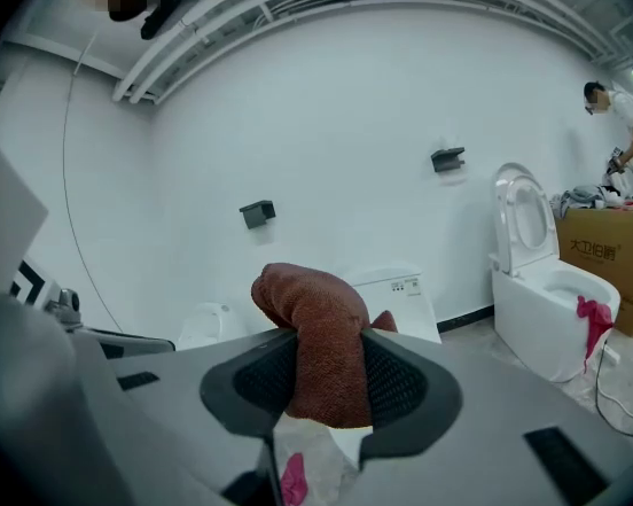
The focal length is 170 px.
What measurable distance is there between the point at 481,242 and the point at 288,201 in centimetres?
118.6

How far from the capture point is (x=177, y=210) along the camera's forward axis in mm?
1220

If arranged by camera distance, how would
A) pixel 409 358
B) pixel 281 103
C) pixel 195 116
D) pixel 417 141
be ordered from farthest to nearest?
pixel 195 116, pixel 281 103, pixel 417 141, pixel 409 358

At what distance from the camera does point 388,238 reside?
0.895 m

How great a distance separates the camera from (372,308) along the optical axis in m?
0.658

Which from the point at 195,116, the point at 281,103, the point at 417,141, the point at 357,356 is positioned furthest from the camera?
the point at 195,116

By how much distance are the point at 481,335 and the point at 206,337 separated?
162.7cm

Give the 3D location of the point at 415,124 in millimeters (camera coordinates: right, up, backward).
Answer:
(536, 716, -716)

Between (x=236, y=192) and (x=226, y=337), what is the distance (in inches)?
34.29

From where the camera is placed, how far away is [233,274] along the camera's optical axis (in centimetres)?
118.5

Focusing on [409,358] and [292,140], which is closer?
[409,358]

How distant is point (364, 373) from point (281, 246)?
1.004m

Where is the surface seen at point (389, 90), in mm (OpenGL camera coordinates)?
(397, 944, -700)

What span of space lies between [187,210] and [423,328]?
1658 mm

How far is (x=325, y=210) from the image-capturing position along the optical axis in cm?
94.6

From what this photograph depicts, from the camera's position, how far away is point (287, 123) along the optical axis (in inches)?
34.84

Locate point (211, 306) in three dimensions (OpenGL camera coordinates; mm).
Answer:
(-621, -319, -936)

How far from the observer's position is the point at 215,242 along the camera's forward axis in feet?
3.848

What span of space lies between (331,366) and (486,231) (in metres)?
1.202

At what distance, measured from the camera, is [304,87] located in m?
0.809

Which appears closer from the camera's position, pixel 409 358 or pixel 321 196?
pixel 409 358

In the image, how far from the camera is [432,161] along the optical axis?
2.425 ft

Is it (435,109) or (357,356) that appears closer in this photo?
(357,356)
